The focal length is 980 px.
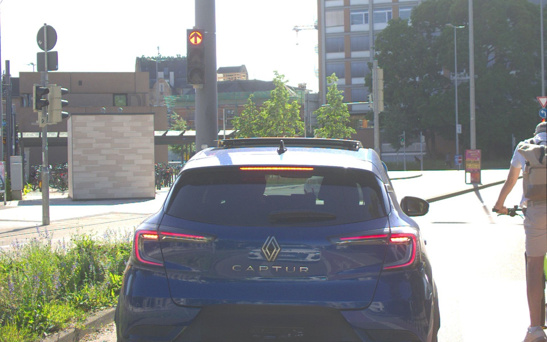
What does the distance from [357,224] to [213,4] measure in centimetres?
976

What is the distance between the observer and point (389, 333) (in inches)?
193

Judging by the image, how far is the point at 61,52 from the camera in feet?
73.6

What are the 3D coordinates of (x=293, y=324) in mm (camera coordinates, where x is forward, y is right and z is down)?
(4976, 108, 796)

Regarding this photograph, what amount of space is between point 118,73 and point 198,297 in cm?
6610

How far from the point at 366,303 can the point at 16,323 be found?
11.7 ft

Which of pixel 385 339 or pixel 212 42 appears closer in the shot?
pixel 385 339

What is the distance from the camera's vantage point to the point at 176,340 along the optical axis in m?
5.01

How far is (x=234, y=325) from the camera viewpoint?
5.03 meters

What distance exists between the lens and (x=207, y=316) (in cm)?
493

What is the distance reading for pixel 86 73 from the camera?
69.3m

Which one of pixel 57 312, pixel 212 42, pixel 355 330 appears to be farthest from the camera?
pixel 212 42

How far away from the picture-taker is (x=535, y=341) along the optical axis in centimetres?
737

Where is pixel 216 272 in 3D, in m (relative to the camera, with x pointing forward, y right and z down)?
(4.96, -0.28, 0.53)

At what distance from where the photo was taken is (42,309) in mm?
7704

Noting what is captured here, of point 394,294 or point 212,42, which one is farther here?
point 212,42

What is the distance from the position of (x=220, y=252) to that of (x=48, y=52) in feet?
60.9

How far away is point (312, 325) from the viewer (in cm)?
503

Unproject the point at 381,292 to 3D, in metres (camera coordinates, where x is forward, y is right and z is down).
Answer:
(4.95, 0.56, 0.63)

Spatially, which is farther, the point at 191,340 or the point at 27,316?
the point at 27,316

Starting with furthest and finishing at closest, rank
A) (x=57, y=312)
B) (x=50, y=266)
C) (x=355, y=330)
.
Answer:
1. (x=50, y=266)
2. (x=57, y=312)
3. (x=355, y=330)

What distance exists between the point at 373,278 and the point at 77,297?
14.6 ft

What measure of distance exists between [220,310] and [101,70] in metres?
66.0
